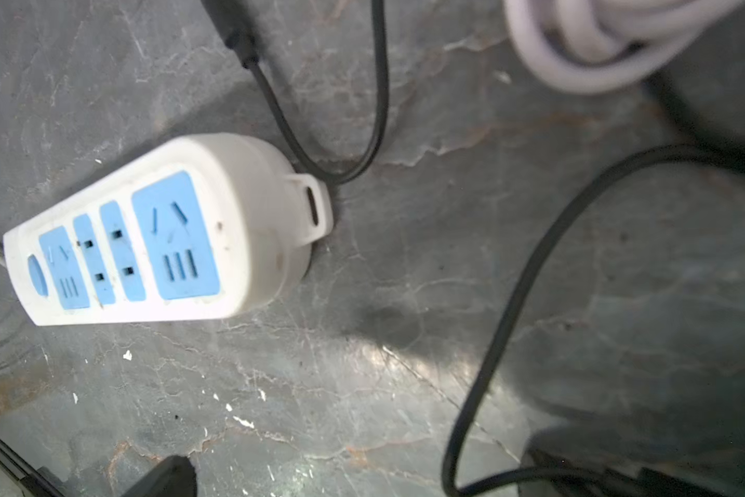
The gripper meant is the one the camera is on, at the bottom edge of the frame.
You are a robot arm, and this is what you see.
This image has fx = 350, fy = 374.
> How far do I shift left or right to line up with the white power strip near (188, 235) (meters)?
Probably 0.051 m to the left.
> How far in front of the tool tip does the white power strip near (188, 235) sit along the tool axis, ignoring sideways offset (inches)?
1.3 in from the fingertips.
